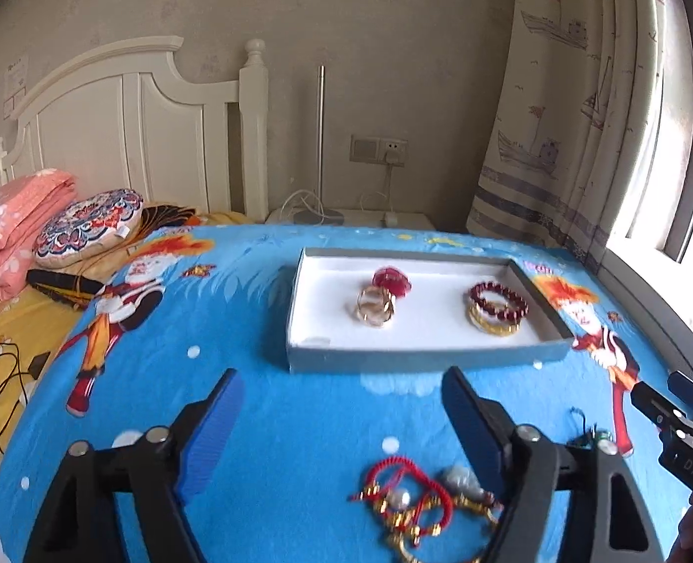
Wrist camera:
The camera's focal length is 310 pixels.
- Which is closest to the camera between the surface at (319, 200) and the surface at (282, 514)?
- the surface at (282, 514)
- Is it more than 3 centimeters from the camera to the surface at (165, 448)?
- yep
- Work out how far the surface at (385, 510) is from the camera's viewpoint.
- 15.1 centimeters
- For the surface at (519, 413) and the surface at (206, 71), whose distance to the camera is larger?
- the surface at (206, 71)
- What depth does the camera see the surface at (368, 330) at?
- 29.8 centimeters
